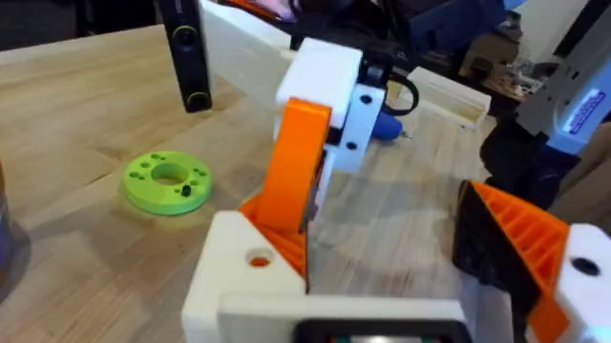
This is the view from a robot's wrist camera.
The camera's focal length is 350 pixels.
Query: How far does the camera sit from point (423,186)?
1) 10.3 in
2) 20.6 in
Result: 2
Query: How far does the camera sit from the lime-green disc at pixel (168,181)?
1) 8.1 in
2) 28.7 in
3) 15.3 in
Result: 3
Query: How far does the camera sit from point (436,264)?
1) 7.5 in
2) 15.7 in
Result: 2
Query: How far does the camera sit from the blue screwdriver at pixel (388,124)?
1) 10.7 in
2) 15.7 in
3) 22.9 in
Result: 3
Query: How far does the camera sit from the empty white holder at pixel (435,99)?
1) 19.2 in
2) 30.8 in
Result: 2
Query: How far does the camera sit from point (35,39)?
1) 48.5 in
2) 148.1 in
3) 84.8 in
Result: 3
